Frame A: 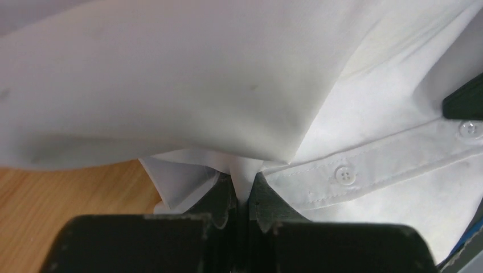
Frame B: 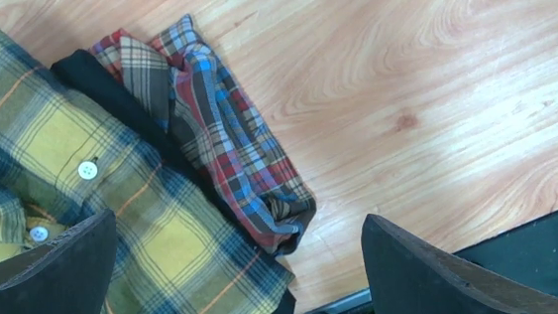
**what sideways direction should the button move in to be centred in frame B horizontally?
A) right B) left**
A

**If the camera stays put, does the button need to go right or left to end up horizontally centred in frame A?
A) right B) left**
B

